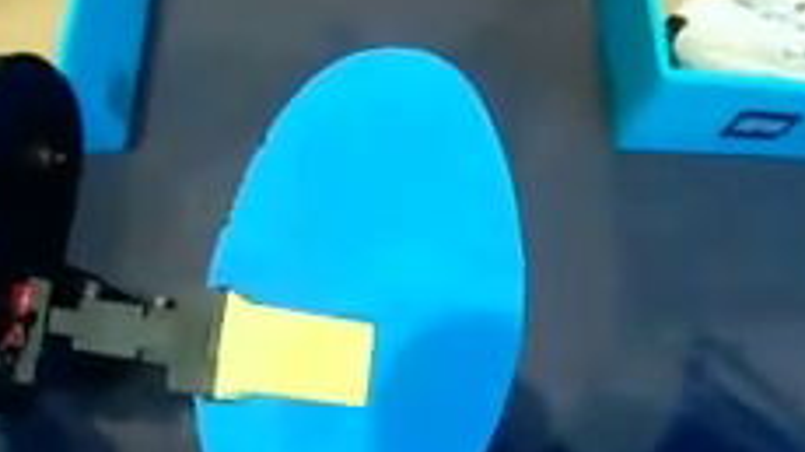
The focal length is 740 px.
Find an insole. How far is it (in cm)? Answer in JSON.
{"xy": [372, 211], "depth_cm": 20.6}
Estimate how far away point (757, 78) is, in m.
0.449
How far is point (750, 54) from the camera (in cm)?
52.2
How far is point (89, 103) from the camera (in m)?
0.515
